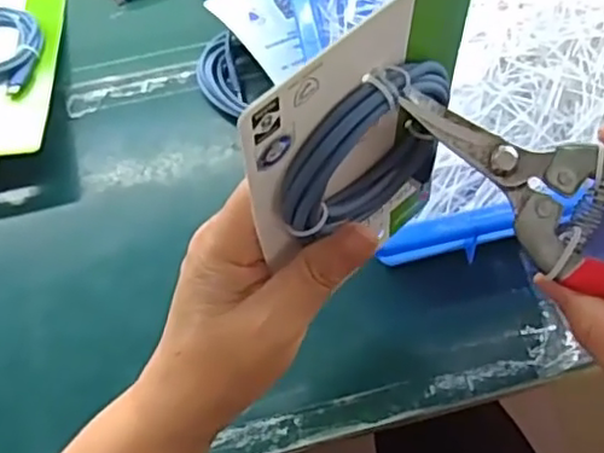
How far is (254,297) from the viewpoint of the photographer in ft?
0.923

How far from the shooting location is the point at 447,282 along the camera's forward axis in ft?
1.479

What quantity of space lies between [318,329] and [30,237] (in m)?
0.208

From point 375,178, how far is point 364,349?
176 mm

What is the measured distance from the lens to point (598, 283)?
22.9 cm

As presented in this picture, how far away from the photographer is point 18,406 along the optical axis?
18.54 inches

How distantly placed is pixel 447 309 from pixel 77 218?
258mm

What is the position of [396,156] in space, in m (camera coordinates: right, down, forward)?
(0.040, -0.029, 0.291)

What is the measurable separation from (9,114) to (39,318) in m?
0.148

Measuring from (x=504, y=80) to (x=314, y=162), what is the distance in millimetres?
266

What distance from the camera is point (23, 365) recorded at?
47.9 cm

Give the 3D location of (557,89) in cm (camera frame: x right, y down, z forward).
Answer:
(16.4, -8.7, 43.7)

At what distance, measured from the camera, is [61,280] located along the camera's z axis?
0.497 metres

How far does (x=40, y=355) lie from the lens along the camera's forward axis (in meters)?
0.481

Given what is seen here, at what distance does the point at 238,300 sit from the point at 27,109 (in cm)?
32.3

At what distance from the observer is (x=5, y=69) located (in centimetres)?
55.3

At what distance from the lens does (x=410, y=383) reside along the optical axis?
0.429 metres

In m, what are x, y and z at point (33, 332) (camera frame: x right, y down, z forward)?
(-0.167, 0.068, 0.486)
